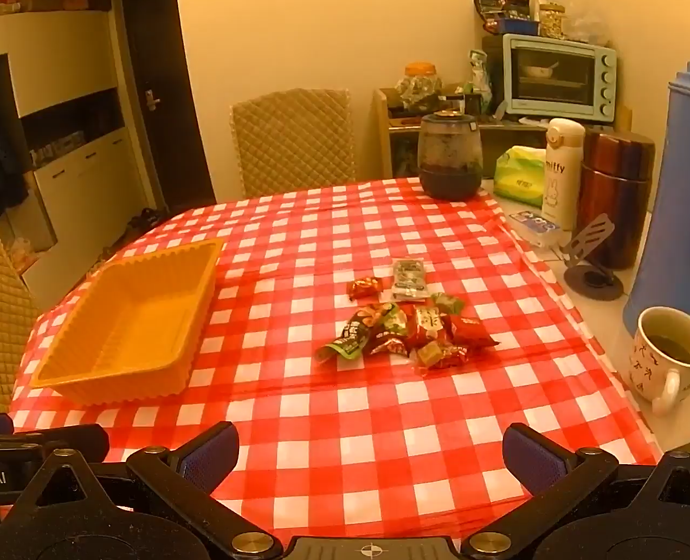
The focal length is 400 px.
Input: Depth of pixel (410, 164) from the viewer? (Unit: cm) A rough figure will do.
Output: 146 cm
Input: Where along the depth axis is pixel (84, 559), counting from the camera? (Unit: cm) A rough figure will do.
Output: 4 cm
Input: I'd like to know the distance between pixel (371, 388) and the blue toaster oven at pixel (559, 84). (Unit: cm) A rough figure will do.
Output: 138 cm
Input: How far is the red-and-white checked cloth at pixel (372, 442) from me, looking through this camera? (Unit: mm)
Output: 326 mm
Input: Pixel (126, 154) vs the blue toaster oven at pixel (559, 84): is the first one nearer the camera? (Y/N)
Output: N
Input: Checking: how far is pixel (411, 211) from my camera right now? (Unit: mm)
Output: 732 mm
